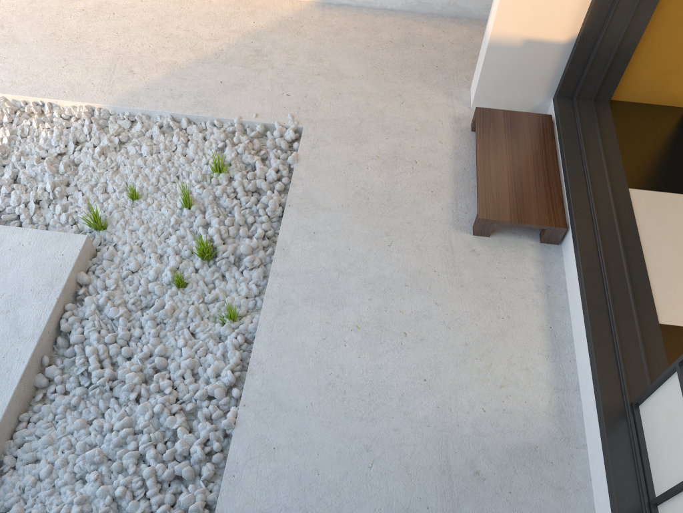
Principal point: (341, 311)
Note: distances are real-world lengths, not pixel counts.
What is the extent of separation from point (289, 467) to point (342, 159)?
4.64 ft

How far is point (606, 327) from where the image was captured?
201cm

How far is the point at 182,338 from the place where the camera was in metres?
2.09

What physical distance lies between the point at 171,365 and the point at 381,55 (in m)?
2.02

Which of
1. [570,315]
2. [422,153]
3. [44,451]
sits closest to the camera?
[44,451]

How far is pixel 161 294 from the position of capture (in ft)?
7.19

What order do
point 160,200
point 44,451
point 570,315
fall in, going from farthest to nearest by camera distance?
1. point 160,200
2. point 570,315
3. point 44,451

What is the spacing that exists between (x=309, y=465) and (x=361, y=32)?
2418mm

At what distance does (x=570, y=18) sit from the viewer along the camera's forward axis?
2.45 meters

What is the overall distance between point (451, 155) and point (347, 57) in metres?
0.86

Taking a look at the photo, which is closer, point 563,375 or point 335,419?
point 335,419

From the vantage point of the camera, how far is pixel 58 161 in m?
2.60

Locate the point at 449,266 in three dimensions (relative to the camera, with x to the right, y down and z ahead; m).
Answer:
(0.42, -0.18, 2.31)

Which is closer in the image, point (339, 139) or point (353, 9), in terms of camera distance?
point (339, 139)

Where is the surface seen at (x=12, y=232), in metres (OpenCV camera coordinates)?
(-1.25, -0.30, 2.24)

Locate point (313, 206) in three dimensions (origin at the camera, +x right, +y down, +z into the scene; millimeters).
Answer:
(-118, -440, 2458)

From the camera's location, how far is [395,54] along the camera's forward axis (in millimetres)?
3093

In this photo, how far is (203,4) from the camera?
3.28 metres

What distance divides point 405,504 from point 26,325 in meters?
1.40

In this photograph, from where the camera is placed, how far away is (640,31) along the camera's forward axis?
2425 millimetres

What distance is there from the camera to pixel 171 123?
8.95ft

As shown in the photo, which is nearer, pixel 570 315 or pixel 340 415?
pixel 340 415

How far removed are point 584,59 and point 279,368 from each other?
6.16 ft
